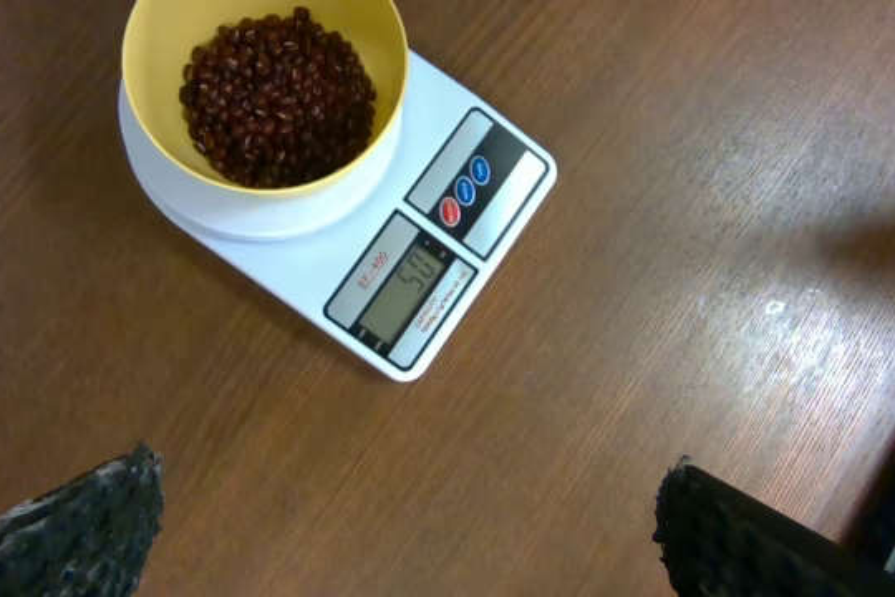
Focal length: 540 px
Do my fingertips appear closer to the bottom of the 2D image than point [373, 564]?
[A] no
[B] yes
A
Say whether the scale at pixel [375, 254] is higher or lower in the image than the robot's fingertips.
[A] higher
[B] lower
A
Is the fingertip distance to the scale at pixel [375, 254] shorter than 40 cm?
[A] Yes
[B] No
A
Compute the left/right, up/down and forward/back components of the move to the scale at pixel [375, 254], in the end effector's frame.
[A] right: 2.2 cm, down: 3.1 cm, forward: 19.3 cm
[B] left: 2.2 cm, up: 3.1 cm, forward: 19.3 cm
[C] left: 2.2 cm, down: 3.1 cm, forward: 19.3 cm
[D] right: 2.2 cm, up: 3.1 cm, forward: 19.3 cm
C
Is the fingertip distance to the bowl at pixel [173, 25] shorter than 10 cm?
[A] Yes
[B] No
B
